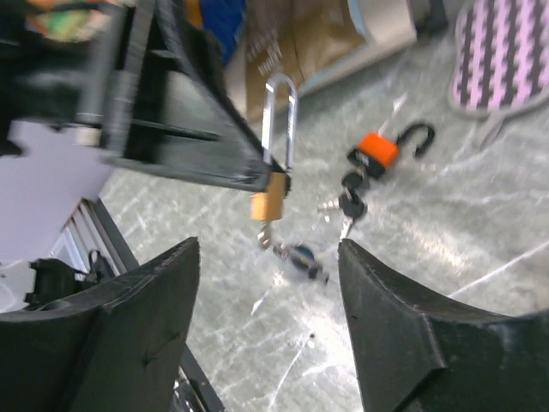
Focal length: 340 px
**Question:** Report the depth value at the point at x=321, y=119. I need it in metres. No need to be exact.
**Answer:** 0.46 metres.

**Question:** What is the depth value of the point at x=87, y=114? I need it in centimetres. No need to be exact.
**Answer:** 18 centimetres.

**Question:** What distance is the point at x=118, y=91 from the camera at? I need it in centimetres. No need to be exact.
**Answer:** 18 centimetres.

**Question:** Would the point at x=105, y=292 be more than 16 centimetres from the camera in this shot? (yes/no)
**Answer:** No.

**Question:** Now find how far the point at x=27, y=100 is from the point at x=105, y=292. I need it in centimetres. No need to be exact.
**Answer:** 19 centimetres.

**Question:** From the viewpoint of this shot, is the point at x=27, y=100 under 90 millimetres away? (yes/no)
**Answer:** No.

